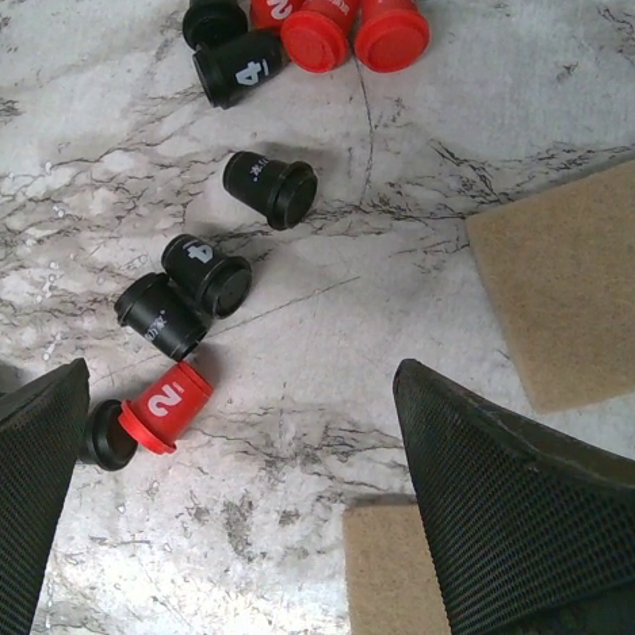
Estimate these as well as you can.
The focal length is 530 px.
Prompt: What's the sideways correction so the jaws line up with the brown cloth at (x=578, y=259)? In mm, please.
Response: Right 158 mm.

Prompt: Tell me how much farther the gripper must advance to line up with the brown cloth at (x=578, y=259). In mm, please.
Response: 94 mm.

